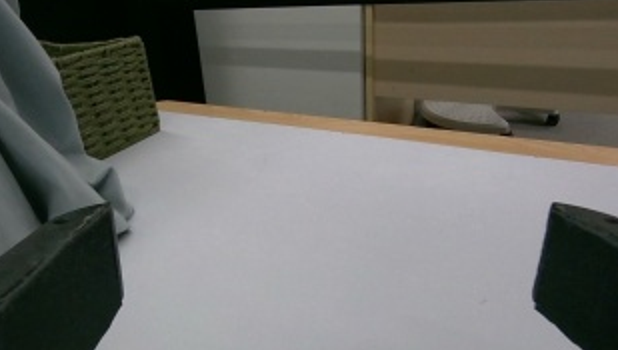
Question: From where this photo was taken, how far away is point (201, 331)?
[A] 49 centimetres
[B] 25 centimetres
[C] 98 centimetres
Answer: B

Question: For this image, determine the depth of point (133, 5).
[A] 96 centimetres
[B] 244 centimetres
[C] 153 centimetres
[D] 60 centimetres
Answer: C

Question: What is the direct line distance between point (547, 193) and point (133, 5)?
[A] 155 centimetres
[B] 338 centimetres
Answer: A

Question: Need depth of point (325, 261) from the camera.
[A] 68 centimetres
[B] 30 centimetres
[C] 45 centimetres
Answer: B

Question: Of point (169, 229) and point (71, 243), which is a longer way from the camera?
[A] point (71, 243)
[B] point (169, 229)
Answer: B

